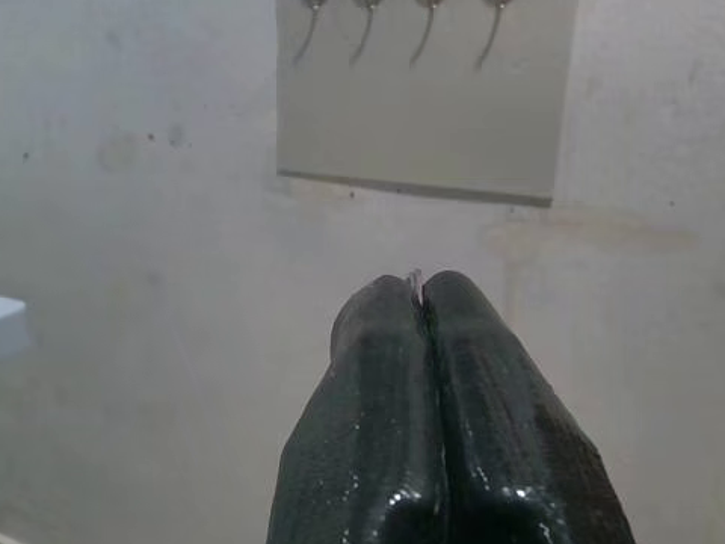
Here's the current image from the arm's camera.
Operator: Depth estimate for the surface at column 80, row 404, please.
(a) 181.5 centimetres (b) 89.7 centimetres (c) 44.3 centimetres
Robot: (b)
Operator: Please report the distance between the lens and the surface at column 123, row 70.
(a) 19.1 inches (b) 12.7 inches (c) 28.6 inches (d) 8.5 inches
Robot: (c)
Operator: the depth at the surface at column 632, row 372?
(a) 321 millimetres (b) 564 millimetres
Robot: (b)
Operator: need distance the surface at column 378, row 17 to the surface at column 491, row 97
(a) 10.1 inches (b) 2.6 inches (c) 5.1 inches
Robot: (c)
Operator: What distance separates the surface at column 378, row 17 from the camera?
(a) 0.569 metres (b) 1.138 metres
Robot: (a)
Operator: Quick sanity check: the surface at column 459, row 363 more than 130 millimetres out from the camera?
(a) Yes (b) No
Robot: (b)
